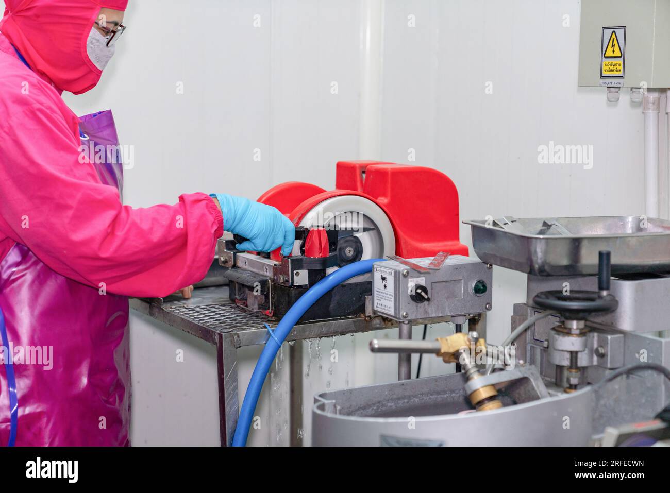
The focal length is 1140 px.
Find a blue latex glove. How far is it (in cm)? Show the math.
Location: (256, 224)
Edges: (211, 196), (292, 245)
Span in the image = sqrt((292 - 211)**2 + (245 - 196)**2) = 95 px
Physical span ~ 15.8 cm
Depth = focal length * physical span / span in the image = 1140 * 15.8 / 95 = 189.6 cm
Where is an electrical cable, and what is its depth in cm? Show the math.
Location: (520, 332)
Edges: (486, 374), (553, 310)
Span in the image = sqrt((553 - 486)**2 + (374 - 310)**2) = 93 px
Physical span ~ 13.5 cm
Depth = focal length * physical span / span in the image = 1140 * 13.5 / 93 = 165.5 cm
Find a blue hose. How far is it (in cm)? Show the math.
Location: (282, 336)
Edges: (232, 445), (364, 260)
Span in the image = sqrt((364 - 232)**2 + (445 - 260)**2) = 227 px
Physical span ~ 37.9 cm
Depth = focal length * physical span / span in the image = 1140 * 37.9 / 227 = 190.3 cm
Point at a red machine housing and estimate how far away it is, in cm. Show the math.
Location: (395, 195)
Edges: (270, 189), (457, 215)
Span in the image = sqrt((457 - 270)**2 + (215 - 189)**2) = 189 px
Physical span ~ 34.5 cm
Depth = focal length * physical span / span in the image = 1140 * 34.5 / 189 = 208.1 cm
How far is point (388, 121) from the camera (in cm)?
274.8
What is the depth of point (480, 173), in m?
2.559
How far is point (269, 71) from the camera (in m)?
2.589
